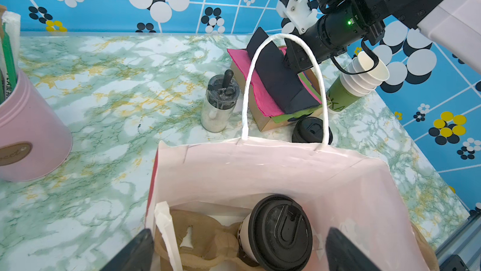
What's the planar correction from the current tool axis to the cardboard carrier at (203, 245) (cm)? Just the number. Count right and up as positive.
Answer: [-5.3, -21.6]
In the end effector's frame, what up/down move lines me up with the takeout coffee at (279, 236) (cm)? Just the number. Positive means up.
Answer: -14.0
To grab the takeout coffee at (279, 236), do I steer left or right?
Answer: right
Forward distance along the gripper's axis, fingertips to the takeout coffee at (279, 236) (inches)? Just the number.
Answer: 3.9
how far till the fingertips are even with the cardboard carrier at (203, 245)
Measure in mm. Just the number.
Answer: 141
